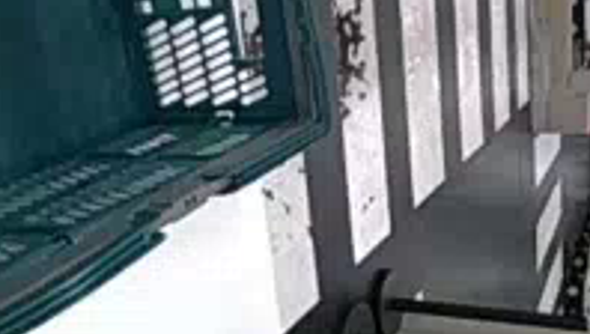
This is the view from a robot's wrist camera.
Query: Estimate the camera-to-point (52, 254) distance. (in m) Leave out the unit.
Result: 0.29
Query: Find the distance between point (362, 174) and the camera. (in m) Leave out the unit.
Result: 2.74
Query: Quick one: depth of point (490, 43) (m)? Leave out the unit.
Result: 4.65
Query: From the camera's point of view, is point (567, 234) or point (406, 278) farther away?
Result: point (567, 234)
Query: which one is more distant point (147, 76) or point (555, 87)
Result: point (555, 87)
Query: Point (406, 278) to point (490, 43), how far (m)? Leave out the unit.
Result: 2.22
